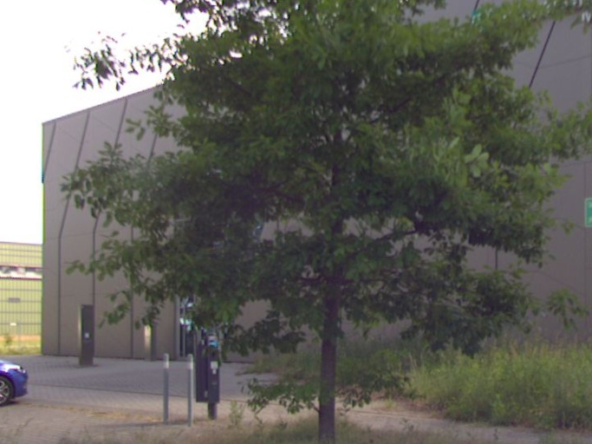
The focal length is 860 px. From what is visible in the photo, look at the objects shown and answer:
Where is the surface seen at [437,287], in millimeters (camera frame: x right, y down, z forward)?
(1325, 584, 7935)

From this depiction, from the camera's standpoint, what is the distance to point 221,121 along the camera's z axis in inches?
322

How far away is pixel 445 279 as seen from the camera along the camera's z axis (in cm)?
881

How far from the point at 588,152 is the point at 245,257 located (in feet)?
11.7

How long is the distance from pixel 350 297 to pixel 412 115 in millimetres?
1798

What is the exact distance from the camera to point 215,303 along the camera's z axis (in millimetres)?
8474

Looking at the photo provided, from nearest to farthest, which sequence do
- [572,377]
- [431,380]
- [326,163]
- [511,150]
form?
[326,163]
[511,150]
[572,377]
[431,380]

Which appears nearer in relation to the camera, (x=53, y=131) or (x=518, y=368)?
(x=518, y=368)

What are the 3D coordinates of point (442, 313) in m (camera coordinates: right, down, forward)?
(1.38, 0.83, 7.96)

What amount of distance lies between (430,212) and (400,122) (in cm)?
137

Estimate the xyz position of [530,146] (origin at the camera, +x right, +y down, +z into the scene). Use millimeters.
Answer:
(2003, -618, 7285)

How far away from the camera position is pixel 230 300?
747 centimetres

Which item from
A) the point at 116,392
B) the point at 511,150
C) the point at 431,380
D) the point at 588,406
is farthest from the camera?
the point at 116,392

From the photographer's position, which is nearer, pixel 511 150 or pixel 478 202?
pixel 478 202

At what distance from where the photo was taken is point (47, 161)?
38751mm

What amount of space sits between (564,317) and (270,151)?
12.3 ft

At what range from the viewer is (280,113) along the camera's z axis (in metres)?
7.12

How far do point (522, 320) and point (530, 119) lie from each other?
7.33 feet

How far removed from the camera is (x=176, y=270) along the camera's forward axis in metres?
8.75

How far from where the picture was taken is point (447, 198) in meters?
6.39

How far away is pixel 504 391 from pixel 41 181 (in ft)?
97.4

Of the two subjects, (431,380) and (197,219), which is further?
(431,380)

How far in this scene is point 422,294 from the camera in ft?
28.2
